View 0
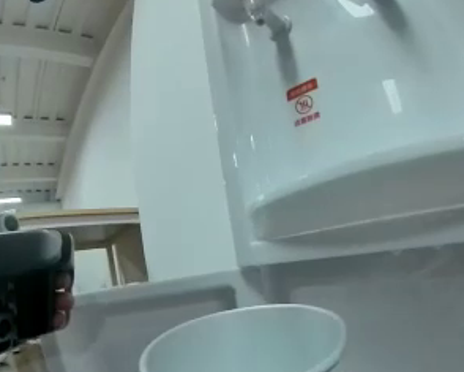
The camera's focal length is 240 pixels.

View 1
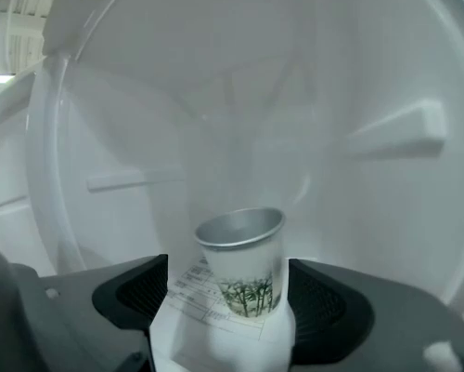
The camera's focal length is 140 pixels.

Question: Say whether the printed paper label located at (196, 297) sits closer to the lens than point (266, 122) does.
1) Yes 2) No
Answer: 1)

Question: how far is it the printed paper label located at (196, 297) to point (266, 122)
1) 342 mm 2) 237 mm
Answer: 2)

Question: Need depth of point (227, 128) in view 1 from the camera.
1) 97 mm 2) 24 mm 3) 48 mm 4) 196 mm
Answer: 4)

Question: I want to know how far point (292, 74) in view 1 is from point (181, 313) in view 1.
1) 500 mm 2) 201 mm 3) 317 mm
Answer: 3)

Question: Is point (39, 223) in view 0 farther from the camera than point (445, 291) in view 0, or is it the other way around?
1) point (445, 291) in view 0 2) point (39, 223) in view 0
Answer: 2)

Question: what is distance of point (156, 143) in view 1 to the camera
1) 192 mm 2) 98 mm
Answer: 1)

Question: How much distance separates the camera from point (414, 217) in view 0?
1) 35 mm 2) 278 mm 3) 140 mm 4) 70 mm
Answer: 3)

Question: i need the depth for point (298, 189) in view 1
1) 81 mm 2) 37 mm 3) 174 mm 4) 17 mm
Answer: 3)

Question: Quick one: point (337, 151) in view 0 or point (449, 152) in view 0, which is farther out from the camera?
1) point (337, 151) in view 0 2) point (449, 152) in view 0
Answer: 1)

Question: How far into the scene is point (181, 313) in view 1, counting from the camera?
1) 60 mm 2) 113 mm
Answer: 2)

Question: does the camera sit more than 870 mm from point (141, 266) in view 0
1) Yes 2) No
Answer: 1)

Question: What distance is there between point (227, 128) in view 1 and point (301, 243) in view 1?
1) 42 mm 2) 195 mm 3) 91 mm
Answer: 2)

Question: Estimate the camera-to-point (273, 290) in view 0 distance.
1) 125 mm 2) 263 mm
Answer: 2)

